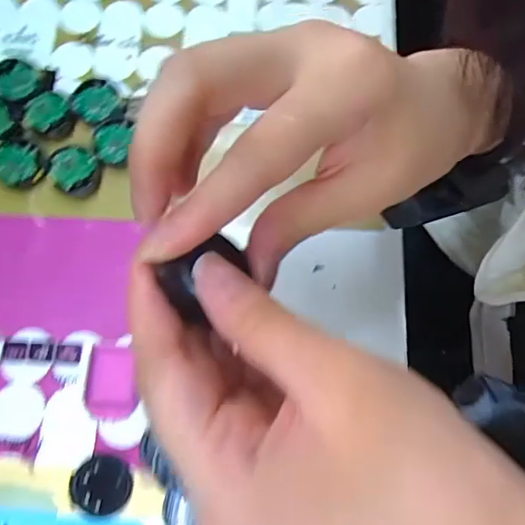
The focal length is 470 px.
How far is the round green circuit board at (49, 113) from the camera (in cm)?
28.4
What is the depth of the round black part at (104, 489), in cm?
23.3
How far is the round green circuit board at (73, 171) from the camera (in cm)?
27.4
